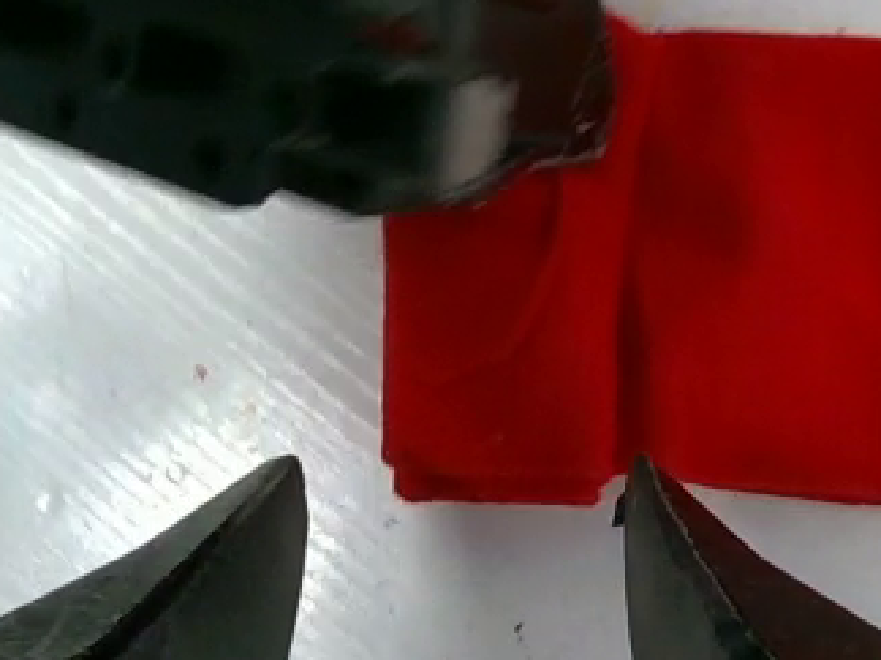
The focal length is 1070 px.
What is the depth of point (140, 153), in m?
0.10
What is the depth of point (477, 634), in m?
0.19
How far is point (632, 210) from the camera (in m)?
0.18
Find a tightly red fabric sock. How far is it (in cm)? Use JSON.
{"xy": [787, 294], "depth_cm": 18.1}
